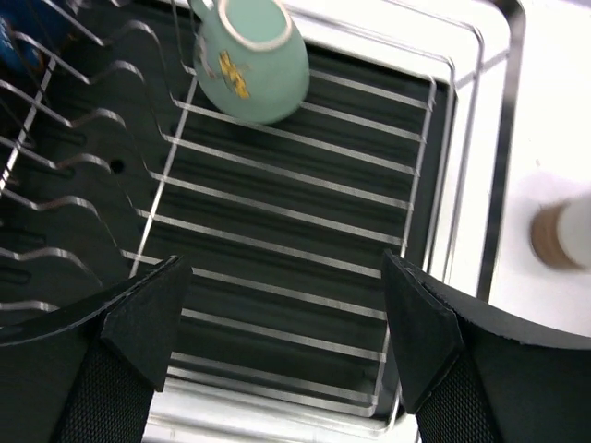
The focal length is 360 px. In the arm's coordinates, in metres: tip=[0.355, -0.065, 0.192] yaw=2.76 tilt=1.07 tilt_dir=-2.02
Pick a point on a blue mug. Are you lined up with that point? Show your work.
Blue mug: at (31, 17)
Spot straight below the gripper: (265, 295)
Offset right in the image ≈ -0.164 m
Offset up in the image ≈ 0.178 m
Image right, in the arm's axes = (cos(yaw), sin(yaw)) = (cos(2.76), sin(2.76)) = (-0.928, 0.372)
Image up, in the arm's axes = (-sin(yaw), cos(yaw)) = (-0.372, -0.928)
Move = offset right × image right + offset up × image up = -0.164 × (-0.928, 0.372) + 0.178 × (-0.372, -0.928) = (0.086, -0.226) m
Goal = tip + move = (0.355, -0.065) + (0.086, -0.226) = (0.441, -0.291) m
Length of the move = √(0.086² + (-0.226)²) = 0.242 m
Lined up (within 0.02 m)? 0.242 ≥ 0.02, so no
